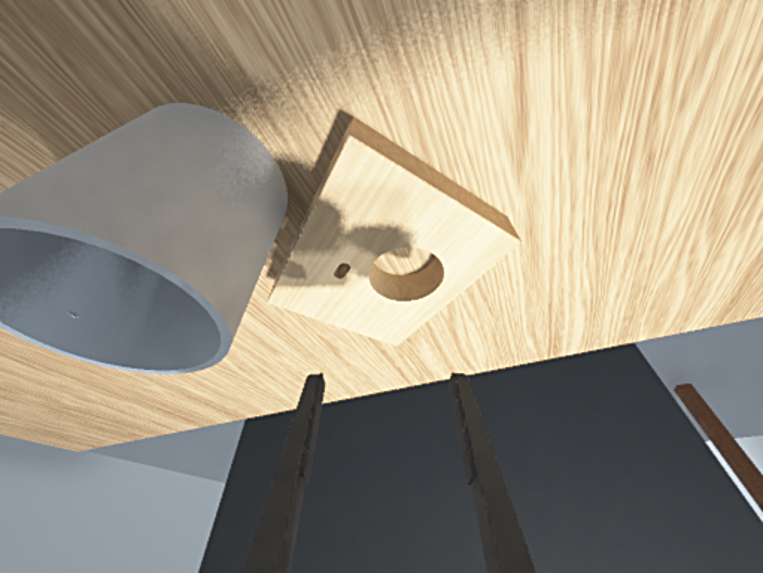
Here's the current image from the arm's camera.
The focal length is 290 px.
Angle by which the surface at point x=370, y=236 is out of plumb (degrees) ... 90 deg
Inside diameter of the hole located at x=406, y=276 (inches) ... 1.6in
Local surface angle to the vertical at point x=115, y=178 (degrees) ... 0 deg
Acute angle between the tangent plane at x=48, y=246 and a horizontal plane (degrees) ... 90 deg
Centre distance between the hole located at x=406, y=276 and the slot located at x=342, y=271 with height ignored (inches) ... 1.4in
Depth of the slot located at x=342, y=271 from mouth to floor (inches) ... 0.4in
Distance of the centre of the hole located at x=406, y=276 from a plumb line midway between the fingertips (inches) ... 0.5in
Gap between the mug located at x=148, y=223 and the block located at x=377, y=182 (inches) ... 0.4in
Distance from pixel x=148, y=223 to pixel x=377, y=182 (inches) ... 3.1in
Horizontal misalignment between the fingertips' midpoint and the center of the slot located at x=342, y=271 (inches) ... 1.0in
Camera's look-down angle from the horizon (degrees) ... 44 deg
